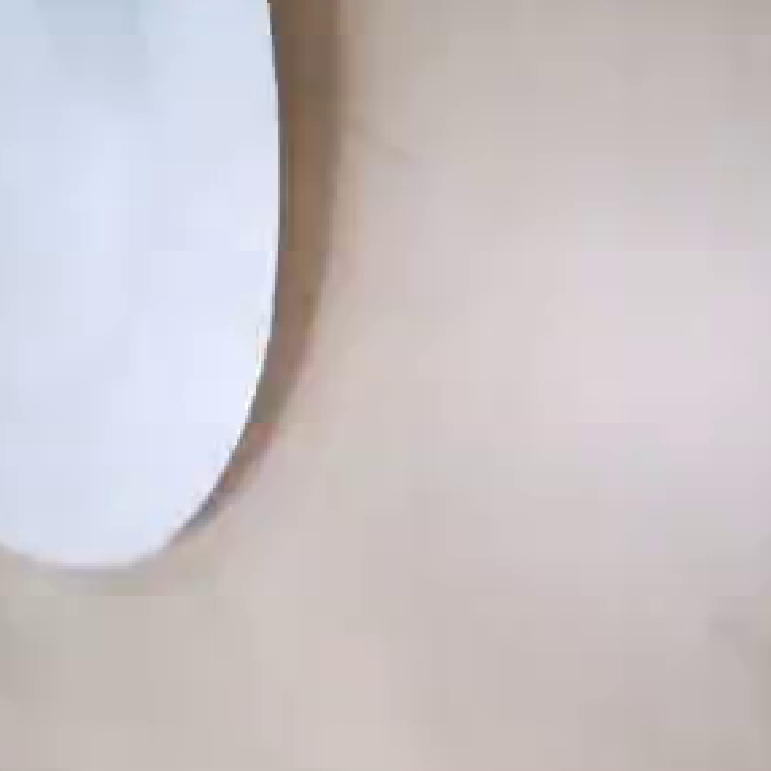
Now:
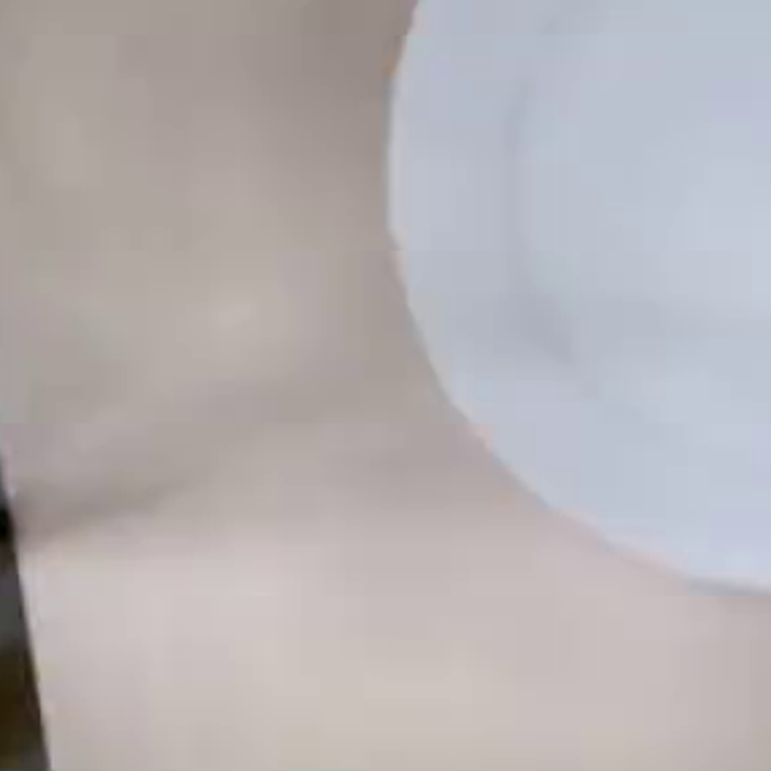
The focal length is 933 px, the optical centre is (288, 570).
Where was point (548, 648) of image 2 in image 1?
[10, 626]
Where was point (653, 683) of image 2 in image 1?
[94, 667]
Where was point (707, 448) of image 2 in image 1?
[19, 374]
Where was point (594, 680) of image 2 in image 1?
[53, 664]
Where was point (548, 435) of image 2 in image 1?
out of view
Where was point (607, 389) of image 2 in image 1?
out of view
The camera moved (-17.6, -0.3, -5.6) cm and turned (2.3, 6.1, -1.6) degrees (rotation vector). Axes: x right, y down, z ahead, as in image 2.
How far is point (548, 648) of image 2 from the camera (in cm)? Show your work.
In image 1: (10, 626)
Lens distortion: small
Without the rotation = (10, 626) rotated by (-2.3, -6.1, 1.6) degrees = (-105, 657)
Disparity in x = -105 − 548 = -653 px
Pixels from centre = -105 − 288 = -393 px
Depth = (focal length × move right − pixels from centre × move ahead) / disparity = (933 × (-17.6) − (-393) × (-5.6)) / (-653) = (-16420.8 − 2200.8) / (-653) = -18621.6 / (-653) = 28.5 cm
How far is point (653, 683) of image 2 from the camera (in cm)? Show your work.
In image 1: (94, 667)
Lens distortion: small
Without the rotation = (94, 667) rotated by (-2.3, -6.1, 1.6) degrees = (-17, 701)
Disparity in x = -17 − 653 = -670 px
Pixels from centre = -17 − 288 = -305 px
Depth = (focal length × move right − pixels from centre × move ahead) / disparity = (933 × (-17.6) − (-305) × (-5.6)) / (-670) = (-16420.8 − 1708) / (-670) = -18128.8 / (-670) = 27.1 cm
